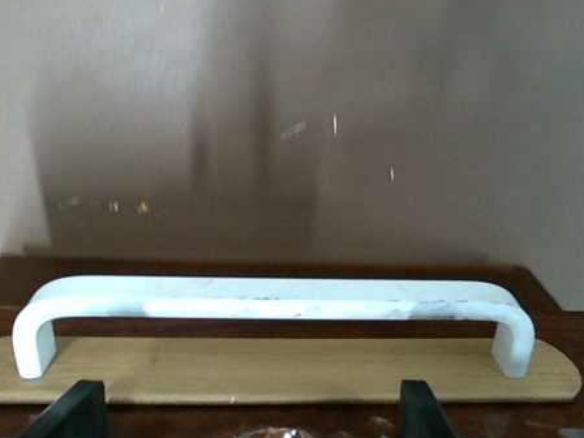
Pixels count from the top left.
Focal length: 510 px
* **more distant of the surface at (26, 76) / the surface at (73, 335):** surface at (26, 76)
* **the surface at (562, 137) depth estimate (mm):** 298
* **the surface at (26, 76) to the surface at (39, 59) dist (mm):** 12
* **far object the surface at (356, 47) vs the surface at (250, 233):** surface at (250, 233)
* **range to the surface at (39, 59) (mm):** 262
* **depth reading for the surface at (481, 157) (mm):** 302
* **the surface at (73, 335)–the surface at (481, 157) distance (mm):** 239
